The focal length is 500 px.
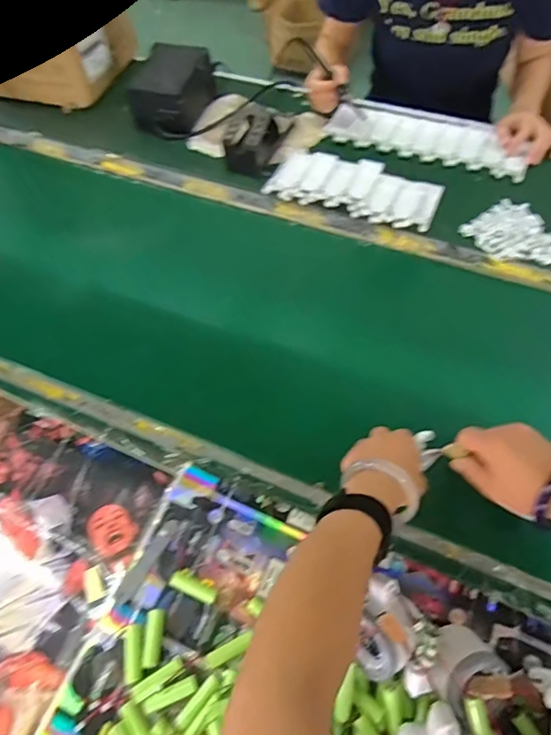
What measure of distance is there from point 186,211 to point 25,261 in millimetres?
284

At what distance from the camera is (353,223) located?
0.808 metres

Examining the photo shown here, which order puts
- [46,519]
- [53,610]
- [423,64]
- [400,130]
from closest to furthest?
[53,610] < [46,519] < [400,130] < [423,64]

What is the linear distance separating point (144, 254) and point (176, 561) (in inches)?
20.37

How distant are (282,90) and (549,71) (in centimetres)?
55.5

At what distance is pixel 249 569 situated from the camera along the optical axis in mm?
523

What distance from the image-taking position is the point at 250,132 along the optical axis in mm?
853

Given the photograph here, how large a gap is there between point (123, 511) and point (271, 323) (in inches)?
14.45

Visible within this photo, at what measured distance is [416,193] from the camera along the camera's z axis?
828mm

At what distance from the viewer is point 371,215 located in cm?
79.9

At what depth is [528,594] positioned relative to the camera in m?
0.502

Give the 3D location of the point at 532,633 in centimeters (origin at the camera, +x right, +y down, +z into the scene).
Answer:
(24.7, 25.6, 47.8)

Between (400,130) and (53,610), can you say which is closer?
(53,610)

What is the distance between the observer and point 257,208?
32.92 inches

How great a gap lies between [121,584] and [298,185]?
0.660 meters

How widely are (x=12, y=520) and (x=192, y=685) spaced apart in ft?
0.892

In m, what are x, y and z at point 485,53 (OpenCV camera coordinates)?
(0.422, -0.632, 1.002)

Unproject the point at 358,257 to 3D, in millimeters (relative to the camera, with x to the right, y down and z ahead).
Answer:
(130, -173, 786)

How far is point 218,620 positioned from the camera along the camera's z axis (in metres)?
0.502

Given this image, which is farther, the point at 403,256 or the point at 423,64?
the point at 423,64

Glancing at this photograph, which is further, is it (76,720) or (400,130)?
(400,130)

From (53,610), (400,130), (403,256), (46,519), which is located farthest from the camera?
(400,130)

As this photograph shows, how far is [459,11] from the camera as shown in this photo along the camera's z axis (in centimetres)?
92.2
